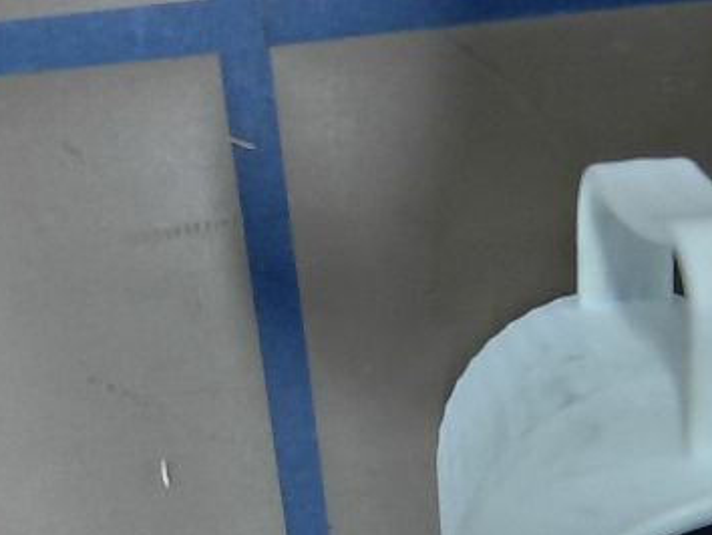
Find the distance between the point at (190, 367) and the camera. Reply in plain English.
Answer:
22.0 cm.
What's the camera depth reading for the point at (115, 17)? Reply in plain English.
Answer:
Somewhere near 19.9 cm.
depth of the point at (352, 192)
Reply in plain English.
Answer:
Estimated at 20.7 cm.
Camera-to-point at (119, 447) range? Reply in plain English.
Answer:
22.6 cm, roughly.
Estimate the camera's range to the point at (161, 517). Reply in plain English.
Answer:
Estimated at 23.0 cm.
